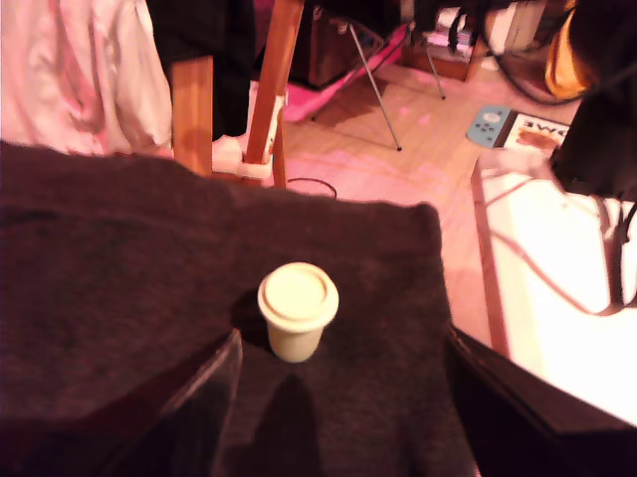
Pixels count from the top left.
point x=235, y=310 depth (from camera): 9.2 inches
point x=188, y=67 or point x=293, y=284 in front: Point x=293, y=284
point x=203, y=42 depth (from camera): 15.5 inches
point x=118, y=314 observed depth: 8.9 inches
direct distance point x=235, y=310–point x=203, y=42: 10.7 inches
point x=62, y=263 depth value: 9.6 inches
